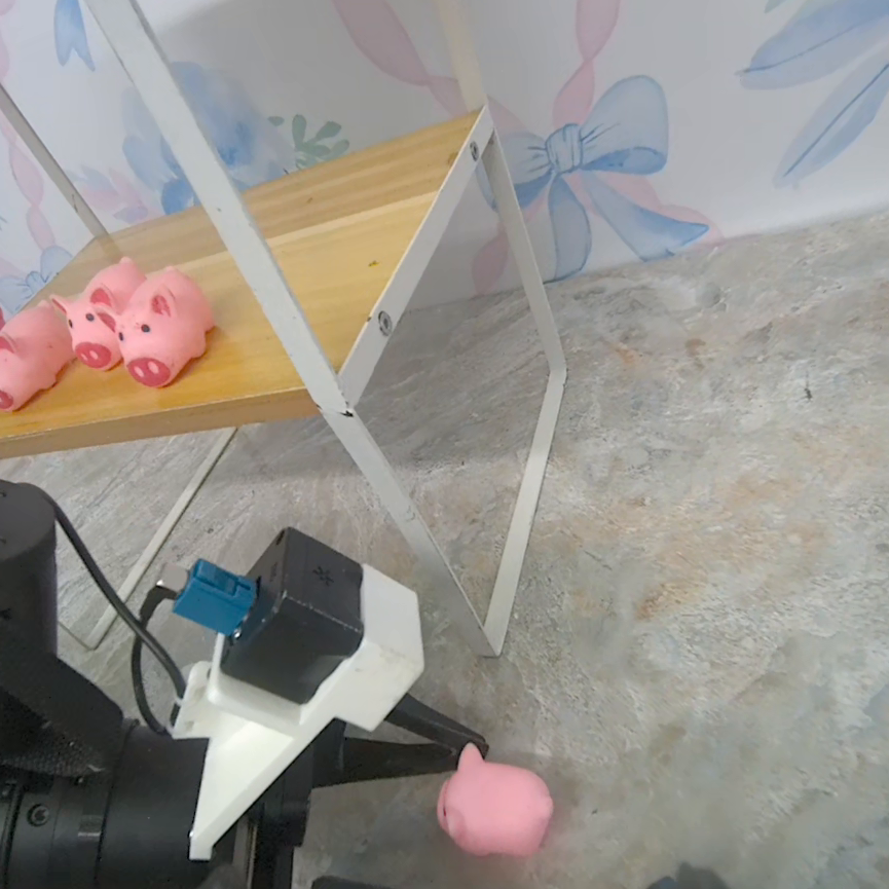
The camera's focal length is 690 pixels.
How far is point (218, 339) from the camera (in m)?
0.280
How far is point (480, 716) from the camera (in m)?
0.313
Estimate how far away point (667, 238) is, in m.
0.522
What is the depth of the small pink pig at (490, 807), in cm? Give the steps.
Real size ≈ 4.1 cm
Edges: (443, 786), (545, 833)
Apparent size = sqrt((545 - 443)^2 + (833 - 786)^2) = 112 px
Distance from the camera = focal length * real size / apparent size = 690 * 4.1 / 112 = 25.3 cm
